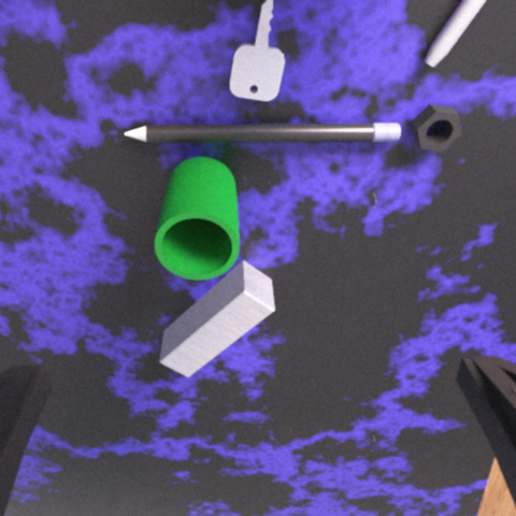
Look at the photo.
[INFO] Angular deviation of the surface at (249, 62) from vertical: 90°
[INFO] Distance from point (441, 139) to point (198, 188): 4.9 inches
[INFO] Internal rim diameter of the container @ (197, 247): 1.3 inches
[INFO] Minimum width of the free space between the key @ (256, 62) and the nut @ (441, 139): 2.8 inches
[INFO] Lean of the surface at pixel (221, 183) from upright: 1°
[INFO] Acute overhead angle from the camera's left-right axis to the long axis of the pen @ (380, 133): 2°
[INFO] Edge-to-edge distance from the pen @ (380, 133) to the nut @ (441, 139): 0.3 inches
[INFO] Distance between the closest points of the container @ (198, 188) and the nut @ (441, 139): 3.7 inches
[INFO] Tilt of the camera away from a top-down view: 38°
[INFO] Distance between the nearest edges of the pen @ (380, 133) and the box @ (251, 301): 3.1 inches
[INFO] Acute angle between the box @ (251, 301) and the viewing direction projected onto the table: 47°
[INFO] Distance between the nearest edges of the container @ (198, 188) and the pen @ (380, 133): 0.4 inches
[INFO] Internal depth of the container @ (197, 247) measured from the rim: 2.0 inches
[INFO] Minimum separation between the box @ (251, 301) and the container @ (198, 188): 1.4 inches
